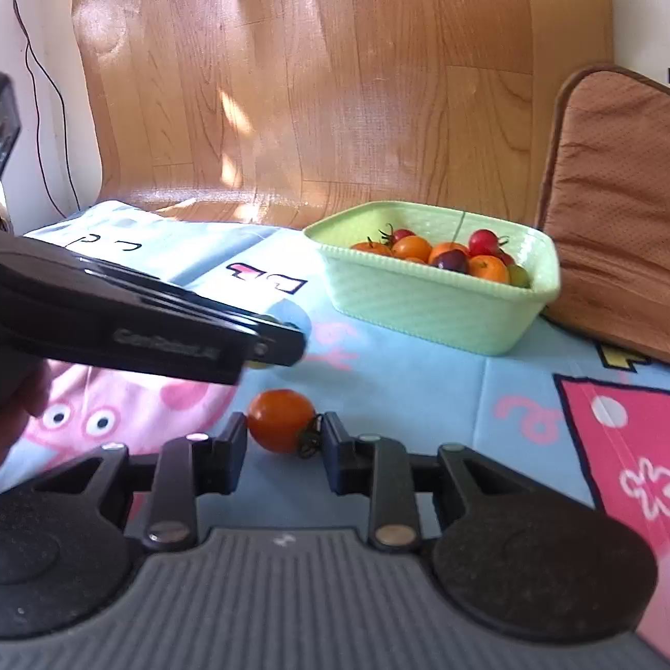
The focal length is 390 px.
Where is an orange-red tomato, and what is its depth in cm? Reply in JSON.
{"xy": [281, 420], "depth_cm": 13.7}
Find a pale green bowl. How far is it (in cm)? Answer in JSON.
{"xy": [435, 304], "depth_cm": 20.7}
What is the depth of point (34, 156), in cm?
61.0
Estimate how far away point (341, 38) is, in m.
0.313
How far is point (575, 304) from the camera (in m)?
0.242
